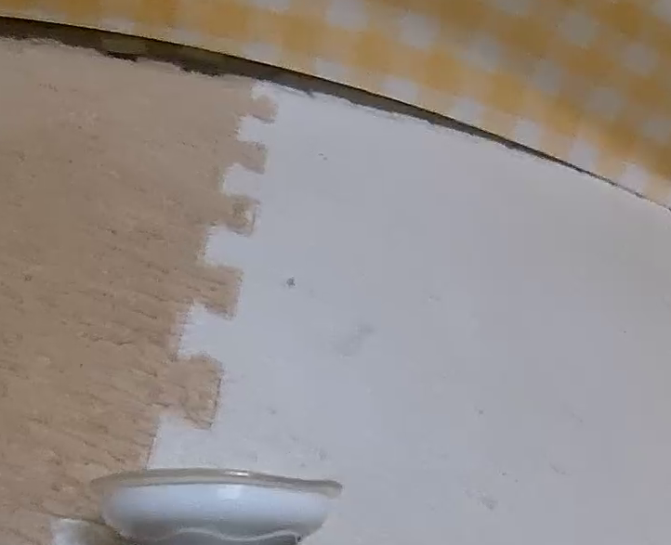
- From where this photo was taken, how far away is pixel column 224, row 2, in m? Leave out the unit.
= 0.348
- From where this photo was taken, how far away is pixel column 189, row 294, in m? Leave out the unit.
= 0.234
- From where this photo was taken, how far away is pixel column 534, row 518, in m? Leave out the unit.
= 0.206
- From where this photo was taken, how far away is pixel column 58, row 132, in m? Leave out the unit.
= 0.288
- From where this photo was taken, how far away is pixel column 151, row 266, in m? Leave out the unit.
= 0.239
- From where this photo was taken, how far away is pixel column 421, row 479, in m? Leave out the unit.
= 0.205
